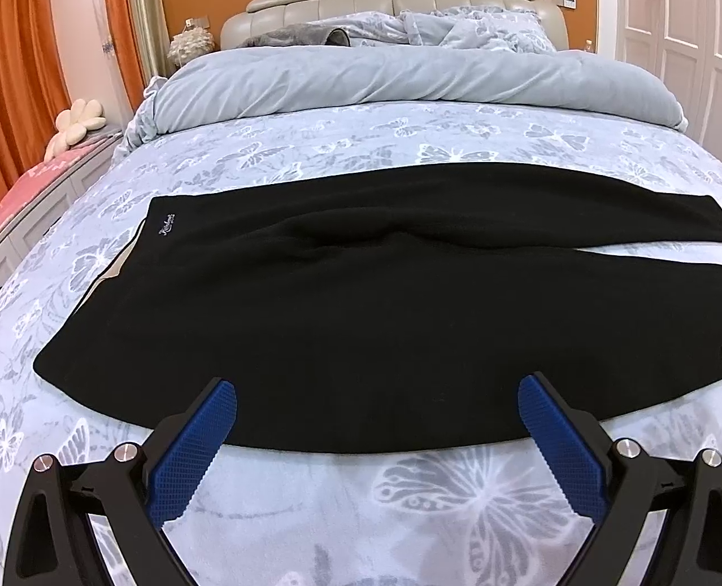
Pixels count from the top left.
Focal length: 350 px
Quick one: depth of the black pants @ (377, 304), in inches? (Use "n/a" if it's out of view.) I'd estimate 10.8in.
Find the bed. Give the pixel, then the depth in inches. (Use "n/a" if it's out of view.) (434, 146), 21.2in
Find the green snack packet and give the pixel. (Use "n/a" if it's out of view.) n/a
